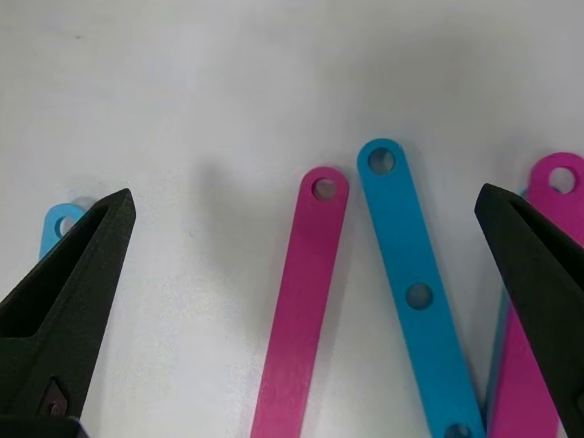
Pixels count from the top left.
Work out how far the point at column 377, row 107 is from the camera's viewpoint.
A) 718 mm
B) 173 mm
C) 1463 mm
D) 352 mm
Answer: B)
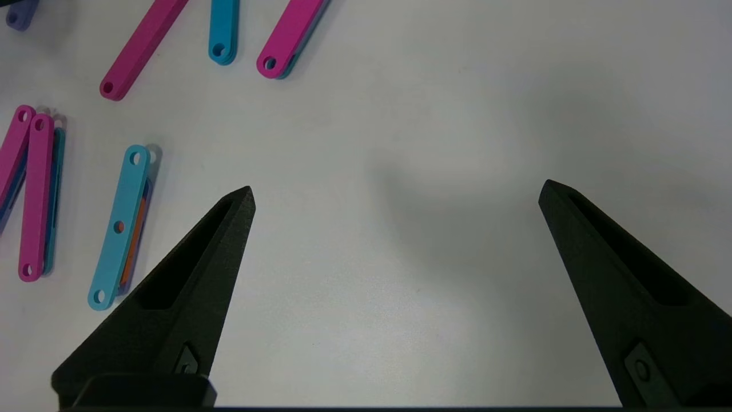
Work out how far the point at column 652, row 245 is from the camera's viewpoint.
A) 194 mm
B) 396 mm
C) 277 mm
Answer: A)
